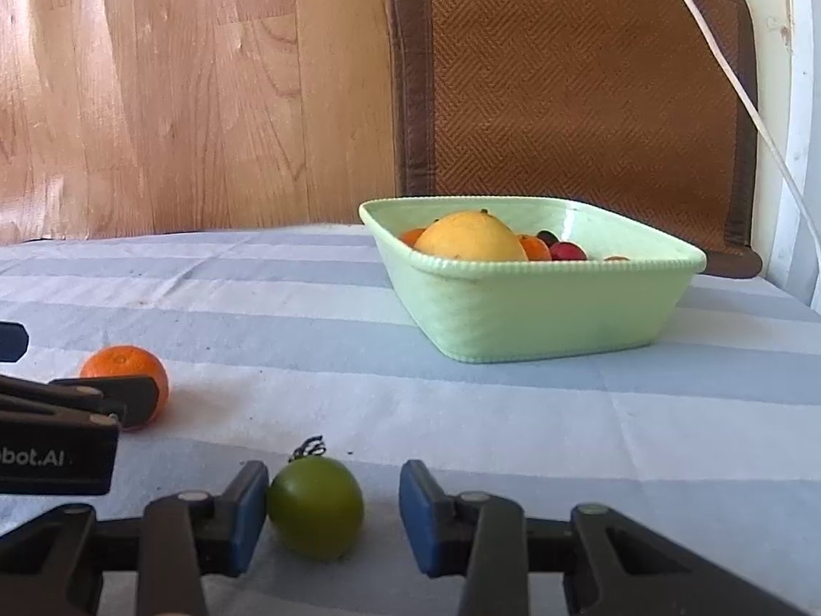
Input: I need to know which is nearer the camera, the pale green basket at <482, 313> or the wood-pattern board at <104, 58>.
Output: The pale green basket
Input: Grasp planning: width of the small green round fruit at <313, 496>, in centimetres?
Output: 2.8 cm
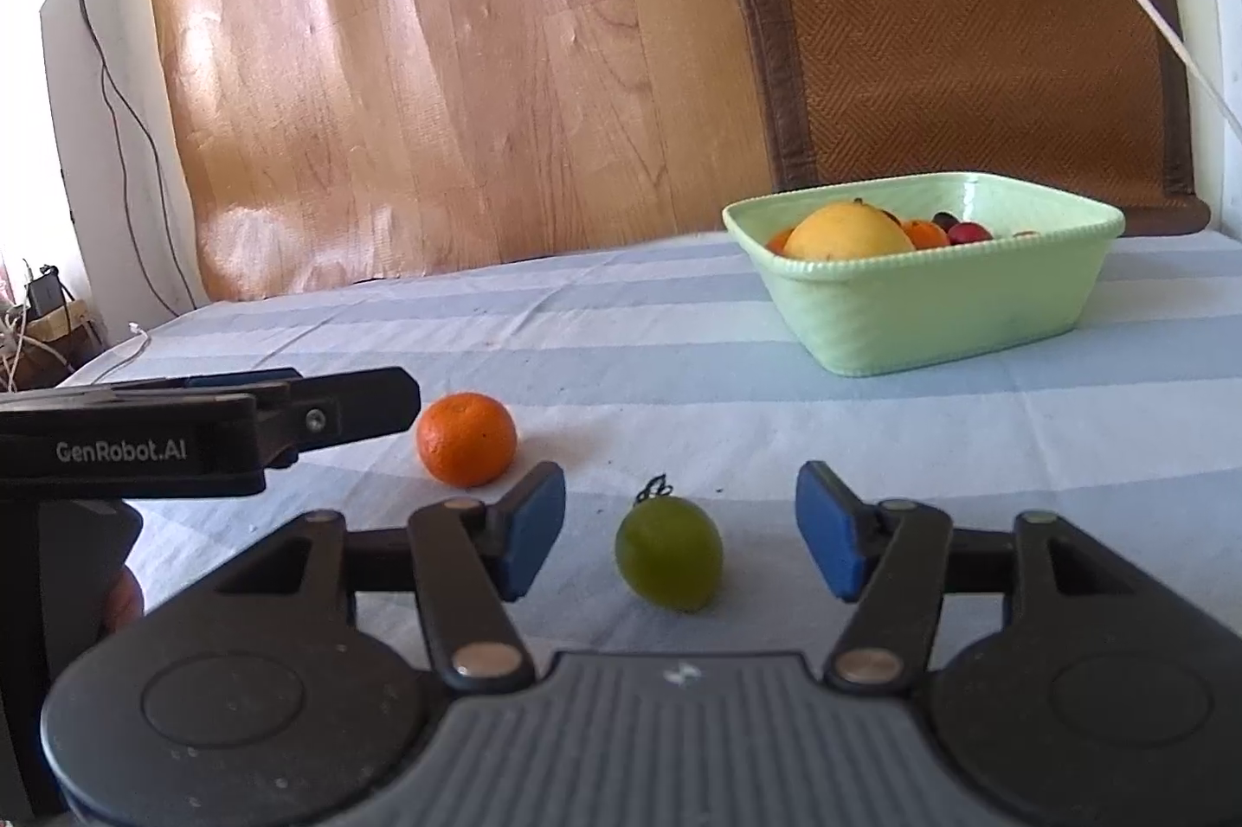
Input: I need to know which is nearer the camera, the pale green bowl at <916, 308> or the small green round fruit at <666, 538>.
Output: The small green round fruit
